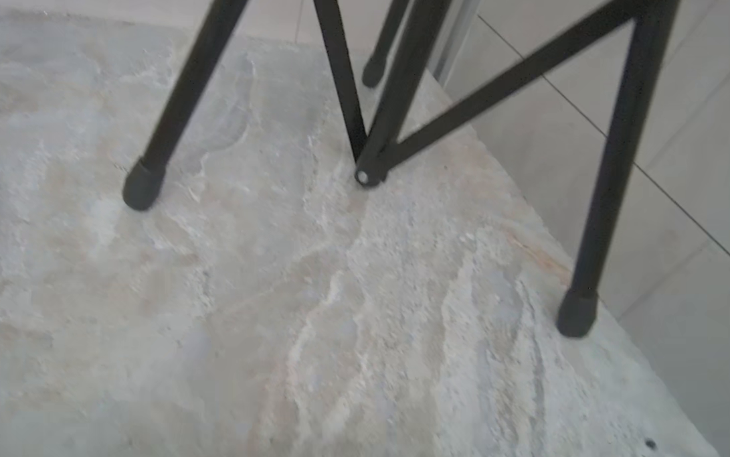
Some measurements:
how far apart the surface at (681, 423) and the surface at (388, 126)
0.218 m.

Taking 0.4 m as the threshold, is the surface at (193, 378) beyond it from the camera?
No.

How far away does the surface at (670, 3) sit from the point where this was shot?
0.193 m.

